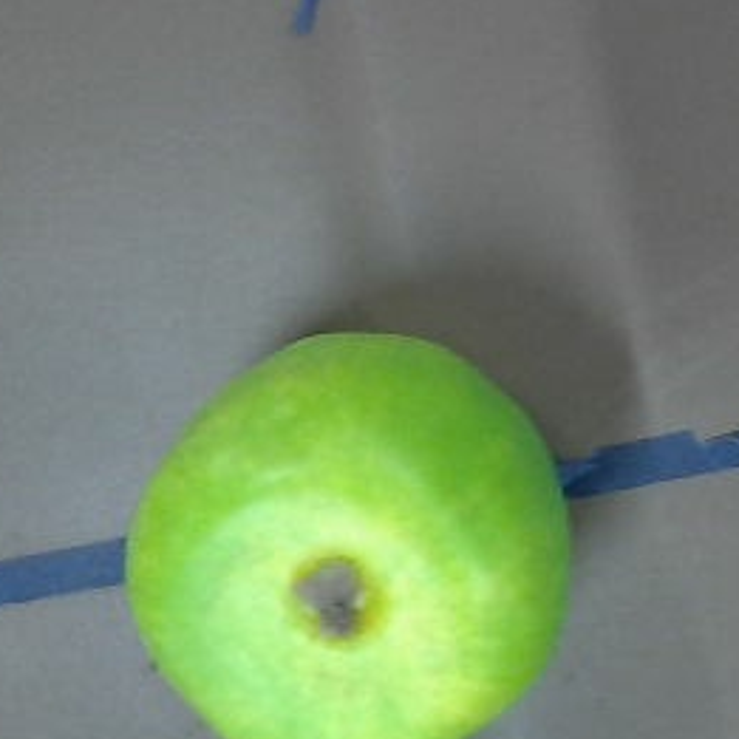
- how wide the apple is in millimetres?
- 75 millimeters
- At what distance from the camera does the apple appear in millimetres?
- 212 millimeters
